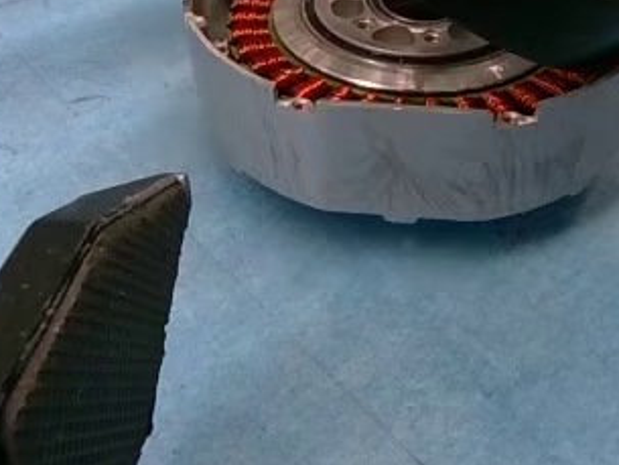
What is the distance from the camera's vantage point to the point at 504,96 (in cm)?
14.2

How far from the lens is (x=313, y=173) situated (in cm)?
13.9

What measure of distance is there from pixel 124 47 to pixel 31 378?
15.5cm

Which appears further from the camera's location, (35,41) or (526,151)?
(35,41)

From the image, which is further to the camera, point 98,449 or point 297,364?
point 297,364

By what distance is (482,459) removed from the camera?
123 millimetres

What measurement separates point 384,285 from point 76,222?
75mm

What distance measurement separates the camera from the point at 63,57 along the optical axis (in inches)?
8.11

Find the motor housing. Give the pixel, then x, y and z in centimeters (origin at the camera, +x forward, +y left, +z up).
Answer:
[413,130], at (12.9, -1.7, 1.7)

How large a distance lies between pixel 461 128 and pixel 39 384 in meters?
0.081

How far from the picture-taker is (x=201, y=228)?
16.1cm

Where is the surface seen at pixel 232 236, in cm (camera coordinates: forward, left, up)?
(15.9, 1.5, 0.0)

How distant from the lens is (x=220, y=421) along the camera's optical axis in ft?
0.429

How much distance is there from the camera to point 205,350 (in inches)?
5.52

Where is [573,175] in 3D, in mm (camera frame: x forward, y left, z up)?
(144, -48, 10)

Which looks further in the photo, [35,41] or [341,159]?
[35,41]

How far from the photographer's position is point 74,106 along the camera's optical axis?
19.1 centimetres
